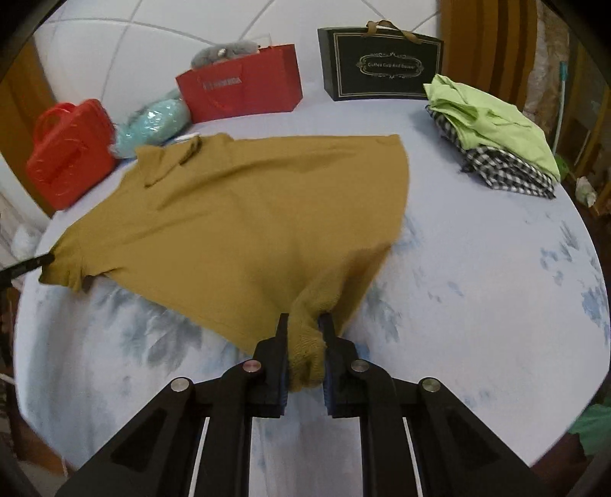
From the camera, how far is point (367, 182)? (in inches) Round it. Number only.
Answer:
11
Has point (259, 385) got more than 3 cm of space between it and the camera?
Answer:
yes
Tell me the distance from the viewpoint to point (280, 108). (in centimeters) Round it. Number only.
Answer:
43
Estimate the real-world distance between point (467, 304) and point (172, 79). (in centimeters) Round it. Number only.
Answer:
98
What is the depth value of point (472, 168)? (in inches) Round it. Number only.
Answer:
10
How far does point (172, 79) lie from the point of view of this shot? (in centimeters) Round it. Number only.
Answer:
55
